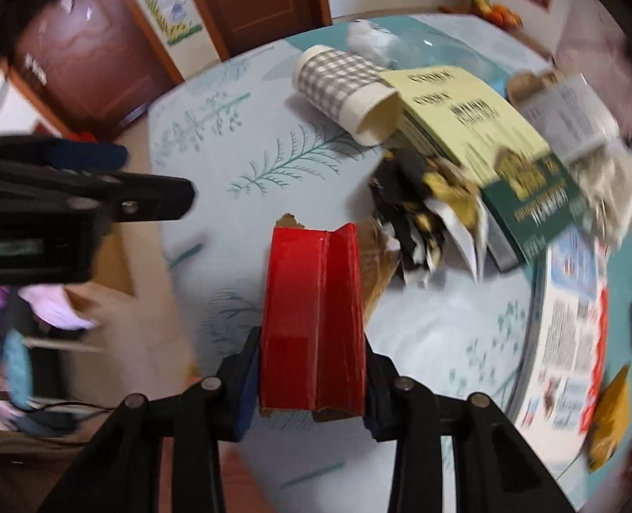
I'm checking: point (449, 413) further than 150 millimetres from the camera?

no

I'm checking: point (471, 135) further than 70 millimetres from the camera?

yes

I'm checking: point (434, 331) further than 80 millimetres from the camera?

yes

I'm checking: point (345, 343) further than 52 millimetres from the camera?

yes

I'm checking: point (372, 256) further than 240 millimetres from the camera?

no

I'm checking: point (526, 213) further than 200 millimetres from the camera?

no

